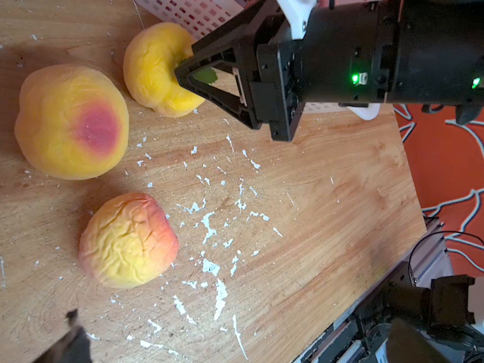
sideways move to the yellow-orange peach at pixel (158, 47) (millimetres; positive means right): -60
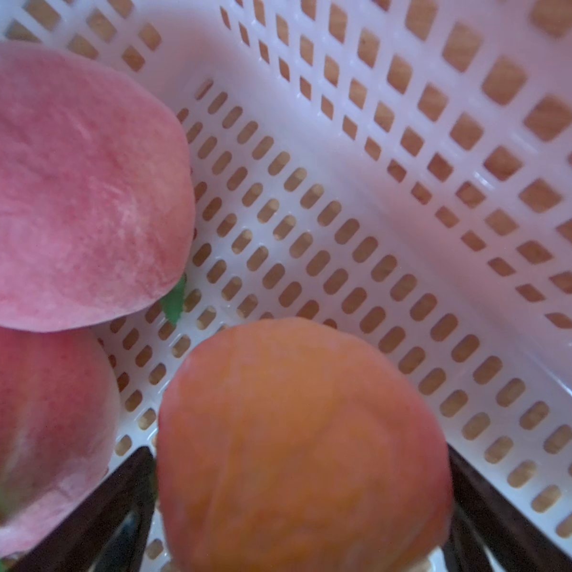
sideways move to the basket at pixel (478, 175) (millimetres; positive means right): +46
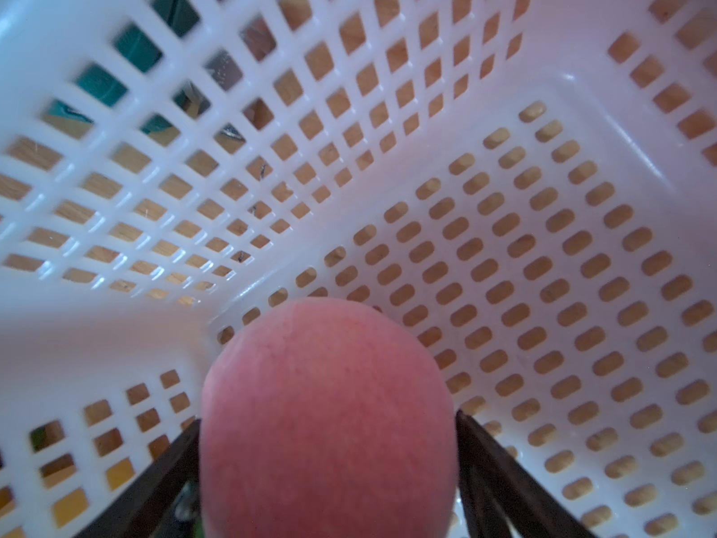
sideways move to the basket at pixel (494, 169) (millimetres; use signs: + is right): +64
